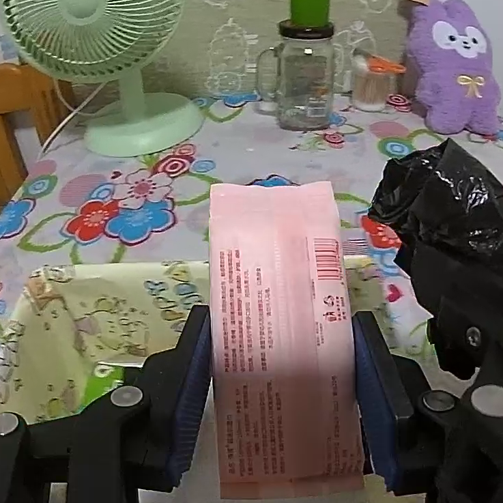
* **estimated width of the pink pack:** 37 mm
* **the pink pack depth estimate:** 111 mm
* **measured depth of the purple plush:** 538 mm
